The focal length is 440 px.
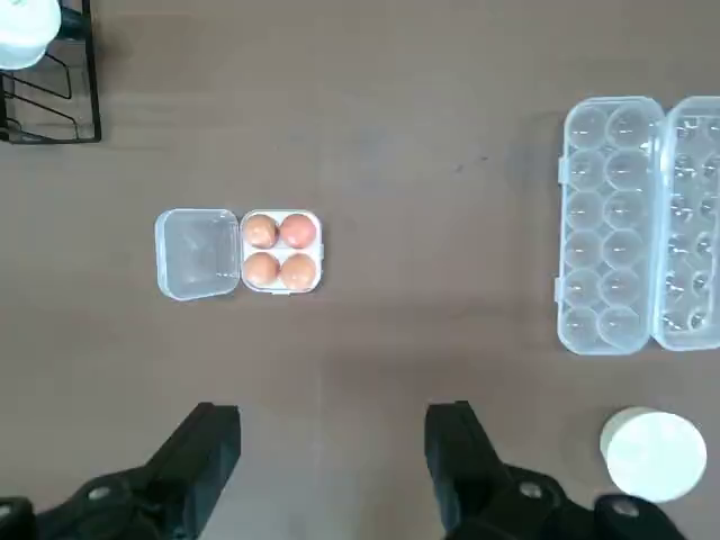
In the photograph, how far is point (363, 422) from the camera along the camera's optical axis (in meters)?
0.599

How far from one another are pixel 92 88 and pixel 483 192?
0.522m

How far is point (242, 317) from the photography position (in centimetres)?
59.0

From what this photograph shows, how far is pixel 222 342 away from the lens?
596mm

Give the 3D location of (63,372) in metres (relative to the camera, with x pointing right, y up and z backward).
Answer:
(-0.428, -0.140, -0.616)

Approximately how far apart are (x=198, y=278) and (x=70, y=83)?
12.34 inches

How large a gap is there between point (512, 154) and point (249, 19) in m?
0.370

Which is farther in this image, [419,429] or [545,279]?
[419,429]

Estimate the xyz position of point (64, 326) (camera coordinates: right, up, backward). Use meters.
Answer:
(-0.420, -0.073, -0.607)

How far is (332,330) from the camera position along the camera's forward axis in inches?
23.04

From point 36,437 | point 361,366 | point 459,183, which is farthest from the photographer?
point 36,437

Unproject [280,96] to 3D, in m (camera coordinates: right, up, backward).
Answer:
(-0.105, 0.226, -0.549)

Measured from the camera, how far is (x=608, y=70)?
523 mm

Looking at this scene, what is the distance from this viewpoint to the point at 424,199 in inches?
21.88

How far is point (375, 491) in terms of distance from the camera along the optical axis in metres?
0.612

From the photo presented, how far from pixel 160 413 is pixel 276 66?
498 millimetres

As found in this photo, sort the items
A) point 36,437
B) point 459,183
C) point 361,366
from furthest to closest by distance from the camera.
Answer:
1. point 36,437
2. point 361,366
3. point 459,183

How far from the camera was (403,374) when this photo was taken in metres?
0.587

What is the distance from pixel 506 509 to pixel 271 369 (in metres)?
0.542

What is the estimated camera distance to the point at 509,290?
22.23 inches

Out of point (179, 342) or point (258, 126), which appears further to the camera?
point (179, 342)

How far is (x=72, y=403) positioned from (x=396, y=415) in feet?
1.526
